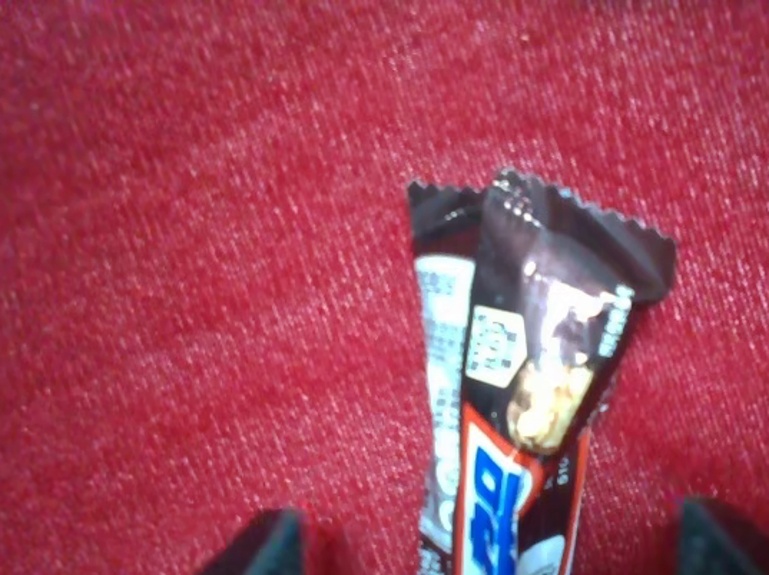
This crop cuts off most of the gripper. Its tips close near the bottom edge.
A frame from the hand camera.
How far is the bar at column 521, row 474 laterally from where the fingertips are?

0.6 cm to the right

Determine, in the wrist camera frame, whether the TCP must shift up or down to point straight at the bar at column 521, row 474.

Up

